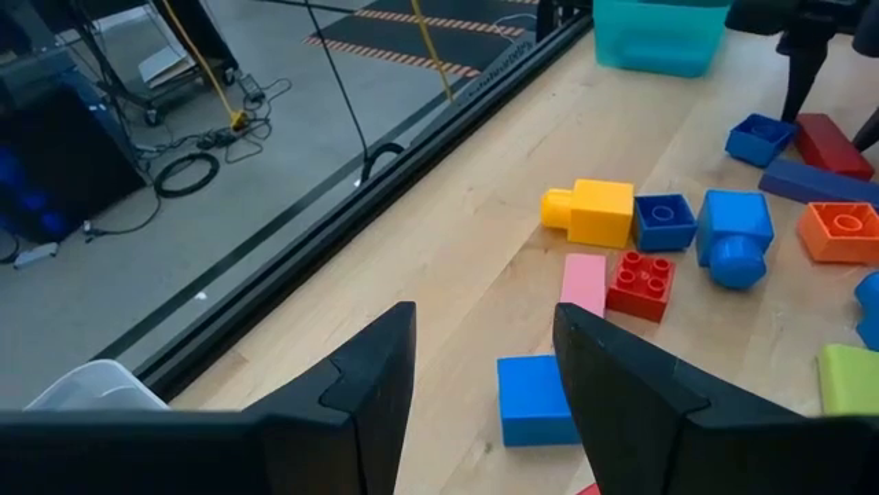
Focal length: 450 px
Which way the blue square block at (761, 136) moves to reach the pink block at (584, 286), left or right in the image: left.
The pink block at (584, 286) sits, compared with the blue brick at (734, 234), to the left in the photo.
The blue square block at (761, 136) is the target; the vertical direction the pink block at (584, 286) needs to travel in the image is up.
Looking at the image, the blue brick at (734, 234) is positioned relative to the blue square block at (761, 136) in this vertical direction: down.
